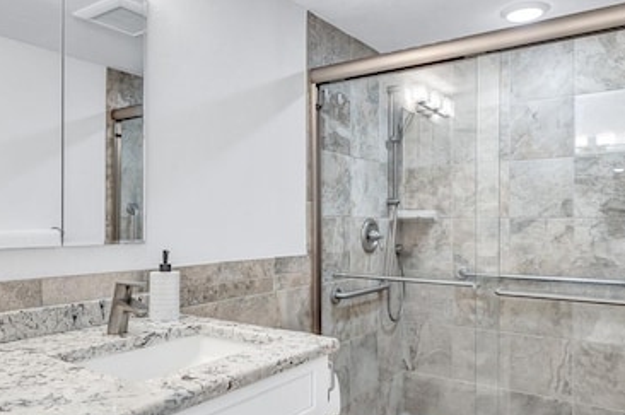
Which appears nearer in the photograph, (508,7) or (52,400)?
(52,400)

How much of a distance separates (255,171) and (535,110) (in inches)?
55.2

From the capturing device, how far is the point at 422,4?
2.39 m

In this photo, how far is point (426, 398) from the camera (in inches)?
107

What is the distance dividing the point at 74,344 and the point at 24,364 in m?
0.19

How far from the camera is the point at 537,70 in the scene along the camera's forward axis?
95.8 inches

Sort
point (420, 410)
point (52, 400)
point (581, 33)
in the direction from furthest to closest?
point (420, 410) → point (581, 33) → point (52, 400)

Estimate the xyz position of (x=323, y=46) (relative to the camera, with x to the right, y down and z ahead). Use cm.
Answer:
(5, -77, 256)

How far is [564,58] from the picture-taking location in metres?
2.40

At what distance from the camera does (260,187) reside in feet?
7.05

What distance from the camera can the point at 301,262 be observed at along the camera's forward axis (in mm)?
2345

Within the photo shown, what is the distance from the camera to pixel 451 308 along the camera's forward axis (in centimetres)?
261

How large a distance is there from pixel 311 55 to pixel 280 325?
4.10 ft

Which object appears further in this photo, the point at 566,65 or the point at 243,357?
the point at 566,65

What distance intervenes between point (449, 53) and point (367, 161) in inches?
25.7

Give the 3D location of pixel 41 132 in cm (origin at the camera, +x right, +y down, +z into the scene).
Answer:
(-74, -20, 143)

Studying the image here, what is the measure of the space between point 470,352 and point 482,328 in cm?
14

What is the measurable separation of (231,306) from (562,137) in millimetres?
1737

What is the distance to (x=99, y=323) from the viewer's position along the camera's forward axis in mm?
1508

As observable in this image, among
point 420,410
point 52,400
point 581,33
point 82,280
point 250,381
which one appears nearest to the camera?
point 52,400

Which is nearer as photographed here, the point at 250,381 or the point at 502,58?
the point at 250,381

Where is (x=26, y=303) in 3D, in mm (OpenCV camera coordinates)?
(-753, 253, 1365)

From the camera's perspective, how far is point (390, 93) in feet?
7.92
